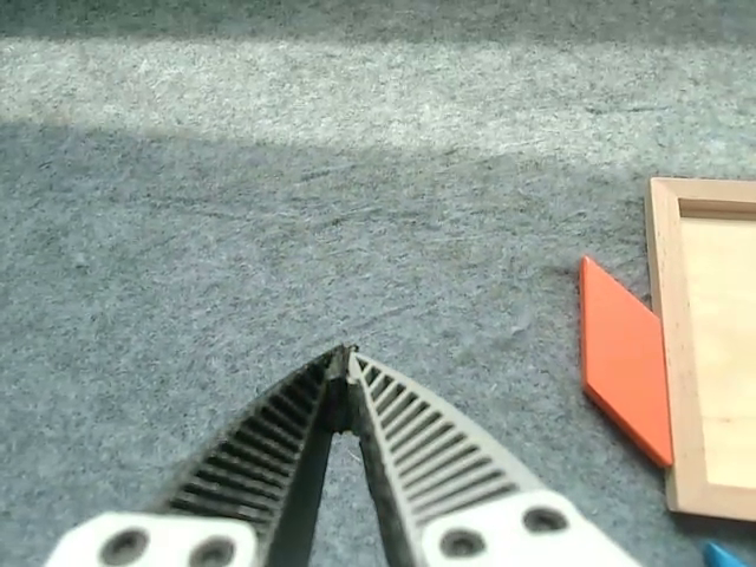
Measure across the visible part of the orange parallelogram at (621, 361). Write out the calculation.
Actual size ≈ 2.6 cm
Edge pixels: (581, 364), (664, 358)
Apparent size = sqrt((664 - 581)^2 + (364 - 358)^2) = 83 px
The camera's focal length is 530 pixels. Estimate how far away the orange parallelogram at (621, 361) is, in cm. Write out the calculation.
Depth = focal length * actual size / apparent size = 530 * 2.6 / 83 = 16.6 cm
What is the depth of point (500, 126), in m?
0.233
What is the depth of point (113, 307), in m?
0.215
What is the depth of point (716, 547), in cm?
15.4
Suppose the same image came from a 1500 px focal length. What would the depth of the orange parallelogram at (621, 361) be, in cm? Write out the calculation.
Depth = focal length * actual size / apparent size = 1500 * 2.6 / 83 = 47.0 cm
